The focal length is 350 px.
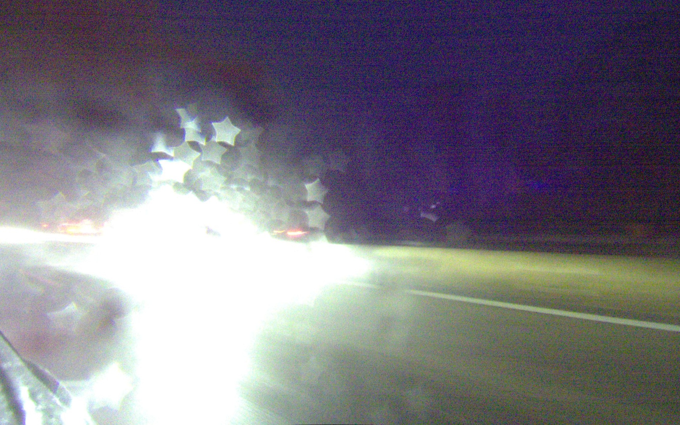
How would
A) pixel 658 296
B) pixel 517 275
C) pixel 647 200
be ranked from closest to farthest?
pixel 658 296, pixel 517 275, pixel 647 200

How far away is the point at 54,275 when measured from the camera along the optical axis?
1100 centimetres

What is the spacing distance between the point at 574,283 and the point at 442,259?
7.69 ft

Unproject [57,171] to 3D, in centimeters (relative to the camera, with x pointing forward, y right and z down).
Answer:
(388, -304, -42)

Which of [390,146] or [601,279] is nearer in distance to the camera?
[601,279]

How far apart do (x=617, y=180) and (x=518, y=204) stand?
840cm

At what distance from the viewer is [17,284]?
930 cm

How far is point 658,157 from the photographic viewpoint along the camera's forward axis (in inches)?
1604

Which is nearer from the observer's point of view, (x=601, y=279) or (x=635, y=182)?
(x=601, y=279)

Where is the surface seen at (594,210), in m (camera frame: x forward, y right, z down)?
(33.36, 24.47, -0.08)

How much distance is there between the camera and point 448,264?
733 centimetres

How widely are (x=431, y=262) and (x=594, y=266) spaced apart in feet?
9.32

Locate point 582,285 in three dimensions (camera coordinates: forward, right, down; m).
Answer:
(5.81, 4.08, 1.18)

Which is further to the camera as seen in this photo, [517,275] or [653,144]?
[653,144]

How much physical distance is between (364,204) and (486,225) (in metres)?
24.8

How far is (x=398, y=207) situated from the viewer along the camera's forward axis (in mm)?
61196

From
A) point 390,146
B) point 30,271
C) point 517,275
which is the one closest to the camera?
point 517,275

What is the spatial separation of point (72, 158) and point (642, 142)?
181 feet

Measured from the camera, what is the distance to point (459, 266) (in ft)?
23.6

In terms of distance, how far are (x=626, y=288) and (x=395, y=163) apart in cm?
5772

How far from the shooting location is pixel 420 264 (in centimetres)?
774

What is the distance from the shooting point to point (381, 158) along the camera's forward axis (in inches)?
2389

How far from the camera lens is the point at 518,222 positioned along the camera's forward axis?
123 ft
